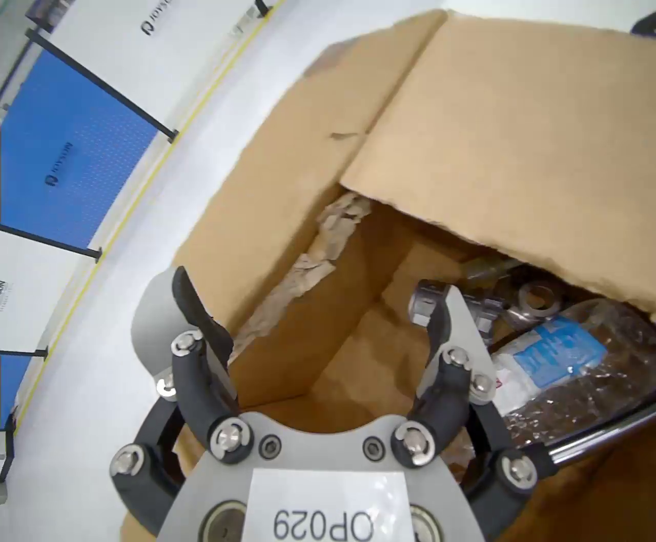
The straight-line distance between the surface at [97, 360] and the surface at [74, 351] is fifty-four centimetres.
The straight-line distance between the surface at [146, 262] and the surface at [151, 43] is one hundred sixty-eight centimetres.
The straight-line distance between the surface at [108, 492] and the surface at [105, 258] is one hundred eighty-nine centimetres.
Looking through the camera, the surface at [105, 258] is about two hundred twenty-four centimetres away.
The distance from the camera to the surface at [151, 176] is two hundred twenty-four centimetres.
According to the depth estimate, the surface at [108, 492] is one hundred thirty-seven centimetres from the camera.
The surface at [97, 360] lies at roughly one hundred eighty centimetres from the camera.
